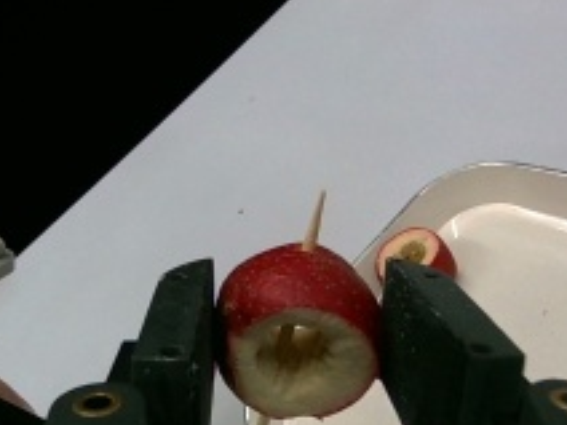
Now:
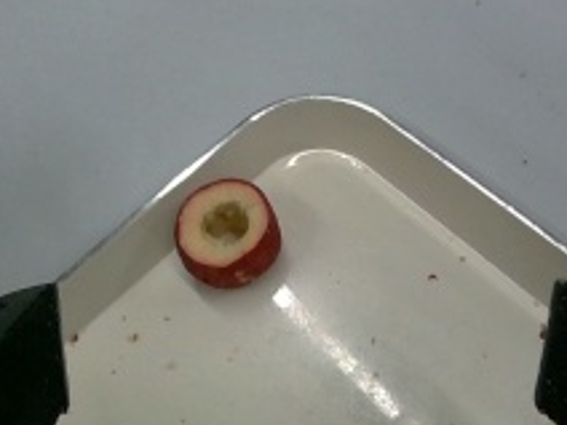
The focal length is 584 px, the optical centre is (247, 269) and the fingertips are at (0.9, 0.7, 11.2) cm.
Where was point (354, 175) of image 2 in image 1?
[509, 214]
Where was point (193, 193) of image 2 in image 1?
[384, 244]
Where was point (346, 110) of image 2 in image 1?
[489, 169]
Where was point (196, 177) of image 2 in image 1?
[386, 238]
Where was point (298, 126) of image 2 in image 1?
[458, 192]
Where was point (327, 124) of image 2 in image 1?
[480, 185]
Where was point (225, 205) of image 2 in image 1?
[408, 244]
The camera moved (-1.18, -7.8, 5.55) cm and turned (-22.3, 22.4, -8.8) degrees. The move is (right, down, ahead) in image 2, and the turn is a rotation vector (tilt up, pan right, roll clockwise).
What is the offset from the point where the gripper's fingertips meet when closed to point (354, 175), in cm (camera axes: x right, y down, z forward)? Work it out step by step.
Same point in image 1: (509, 214)
Lens distortion: small
With the camera's turn undone = (509, 214) rotated by (22.3, -22.4, 8.8) degrees = (300, 5)
Disparity in y = 5 - 175 = -170 px
Pixels from centre = 5 - 269 = -264 px
Depth = (focal length * move down - pixels from centre * move ahead) / disparity = (584 * (-7.8) - (-264) * 5.55) / (-170) = (-4555.2 - (-1465.2)) / (-170) = -3090 / (-170) = 18.2 cm
Right of the camera = (x - centre x) * depth / focal length = (354 - 247) * 18.2 / 584 = 3.3 cm
Down from the camera = (y - centre y) * depth / focal length = (175 - 269) * 18.2 / 584 = -2.9 cm
From the fingertips = (right, down, depth) - fingertips = (3.3, -2.9, 18.2) - (0.9, 0.7, 11.2) = (2.4, -3.6, 7.0) cm
Is that point where the fingertips would close? no
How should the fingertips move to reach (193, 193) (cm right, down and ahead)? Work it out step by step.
Same point in image 1: (384, 244)
Lens distortion: small
With the camera's turn undone = (384, 244) rotated by (22.3, -22.4, 8.8) degrees = (174, 6)
Disparity in y = 6 - 193 = -187 px
Pixels from centre = 6 - 269 = -263 px
Depth = (focal length * move down - pixels from centre * move ahead) / disparity = (584 * (-7.8) - (-263) * 5.55) / (-187) = (-4555.2 - (-1459.65)) / (-187) = -3095.55 / (-187) = 16.6 cm
Right of the camera = (x - centre x) * depth / focal length = (193 - 247) * 16.6 / 584 = -1.5 cm
Down from the camera = (y - centre y) * depth / focal length = (193 - 269) * 16.6 / 584 = -2.2 cm
From the fingertips = (right, down, depth) - fingertips = (-1.5, -2.2, 16.6) - (0.9, 0.7, 11.2) = (-2.4, -2.9, 5.4) cm
Is that point where the fingertips would close? no
